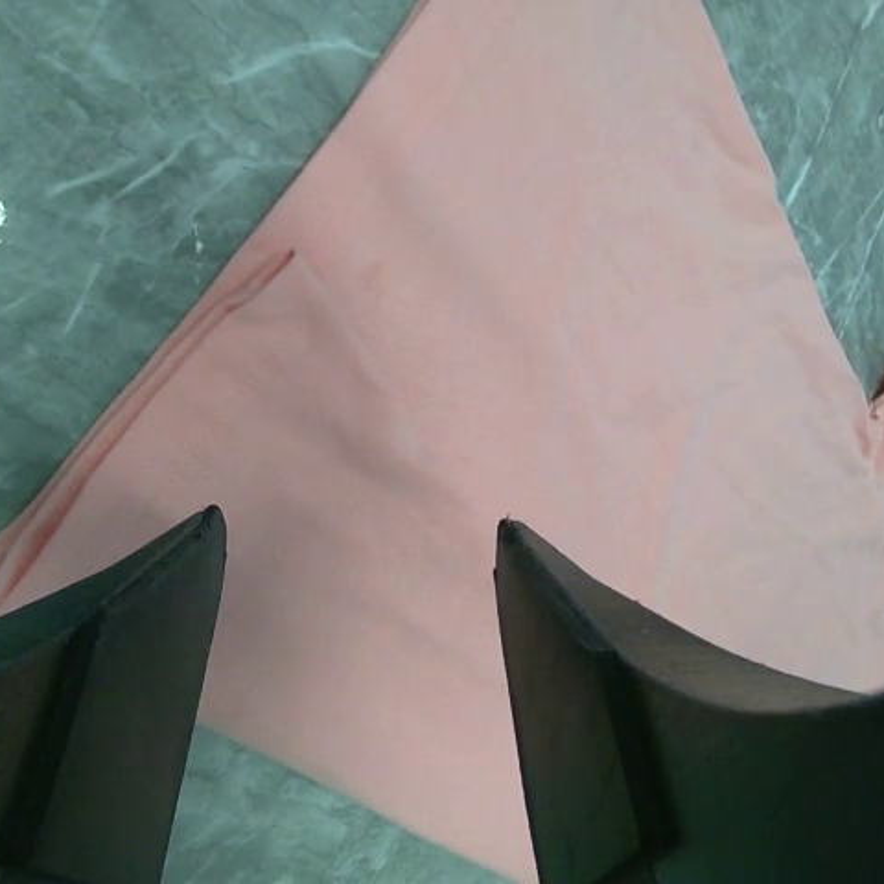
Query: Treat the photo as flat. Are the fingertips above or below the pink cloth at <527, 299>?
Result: below
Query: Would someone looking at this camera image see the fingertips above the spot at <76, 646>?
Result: yes
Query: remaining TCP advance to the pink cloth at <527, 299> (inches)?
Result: 5.4 inches
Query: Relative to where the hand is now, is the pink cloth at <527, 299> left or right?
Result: right
